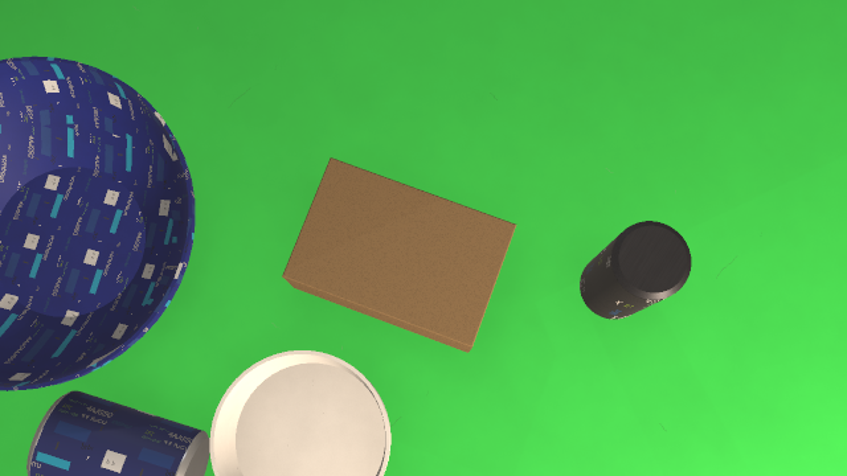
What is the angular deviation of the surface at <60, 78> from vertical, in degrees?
Around 19 degrees
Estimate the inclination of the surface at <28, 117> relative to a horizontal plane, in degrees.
Around 50 degrees
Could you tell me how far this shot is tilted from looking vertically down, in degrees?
Around 11 degrees
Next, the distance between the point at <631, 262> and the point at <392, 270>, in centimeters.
Around 17.5cm
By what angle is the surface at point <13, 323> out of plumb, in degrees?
Around 50 degrees
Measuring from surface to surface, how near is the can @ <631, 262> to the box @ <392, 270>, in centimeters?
Around 6.3cm
